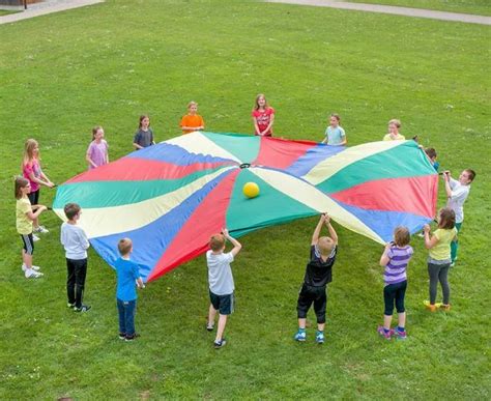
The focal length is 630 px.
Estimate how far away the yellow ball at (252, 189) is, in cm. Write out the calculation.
Opposite edges: (242, 190), (259, 190)
Actual size ≈ 21.7 cm
Size in pixels = 259 − 242 = 17 px
Distance from the camera = focal length × actual size ÷ size in pixels = 630 × 21.7 ÷ 17 = 804.2 cm
